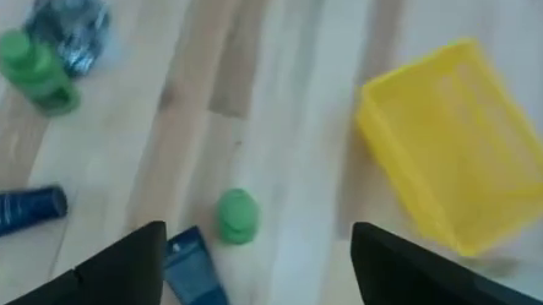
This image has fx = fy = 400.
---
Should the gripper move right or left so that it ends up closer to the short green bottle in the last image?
Left.

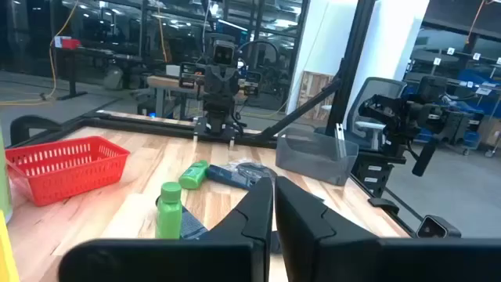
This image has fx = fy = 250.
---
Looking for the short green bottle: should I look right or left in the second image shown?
Left.

